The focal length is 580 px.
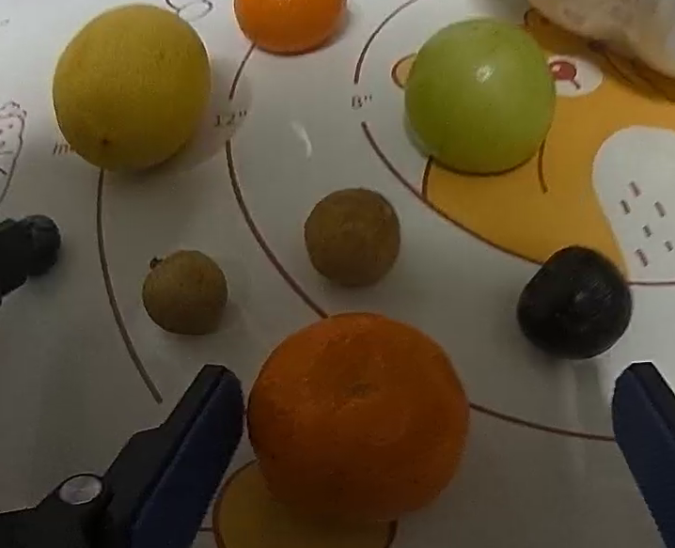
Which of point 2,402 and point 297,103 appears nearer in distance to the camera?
point 2,402

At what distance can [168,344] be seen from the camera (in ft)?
0.518

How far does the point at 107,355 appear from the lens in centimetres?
15.7

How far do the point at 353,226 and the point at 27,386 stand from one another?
10.8cm

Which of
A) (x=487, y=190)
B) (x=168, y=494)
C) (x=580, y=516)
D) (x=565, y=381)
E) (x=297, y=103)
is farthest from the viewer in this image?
(x=297, y=103)

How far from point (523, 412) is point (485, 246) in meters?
0.052

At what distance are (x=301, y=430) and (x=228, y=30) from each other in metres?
0.204

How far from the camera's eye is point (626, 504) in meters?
0.119

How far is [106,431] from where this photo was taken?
0.473 ft

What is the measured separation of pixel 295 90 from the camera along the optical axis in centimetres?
21.6

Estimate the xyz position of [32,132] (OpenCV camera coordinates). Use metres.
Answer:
(-0.134, -0.056, 0.220)

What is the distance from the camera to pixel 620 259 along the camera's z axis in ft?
0.520

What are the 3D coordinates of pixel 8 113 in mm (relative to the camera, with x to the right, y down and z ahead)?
(-156, -69, 231)

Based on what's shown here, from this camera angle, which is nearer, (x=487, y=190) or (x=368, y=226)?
(x=368, y=226)

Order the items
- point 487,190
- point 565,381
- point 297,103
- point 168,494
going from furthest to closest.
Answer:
point 297,103, point 487,190, point 565,381, point 168,494

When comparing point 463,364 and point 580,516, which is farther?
point 463,364

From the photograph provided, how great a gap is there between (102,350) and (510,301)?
117 millimetres

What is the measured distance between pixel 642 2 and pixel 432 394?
0.139 metres

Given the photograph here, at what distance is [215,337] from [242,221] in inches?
1.61

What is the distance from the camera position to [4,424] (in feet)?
0.482

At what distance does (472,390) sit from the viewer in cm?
14.2

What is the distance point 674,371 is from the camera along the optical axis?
0.136 meters

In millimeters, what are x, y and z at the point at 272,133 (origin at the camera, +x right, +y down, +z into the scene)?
(-24, -50, 203)
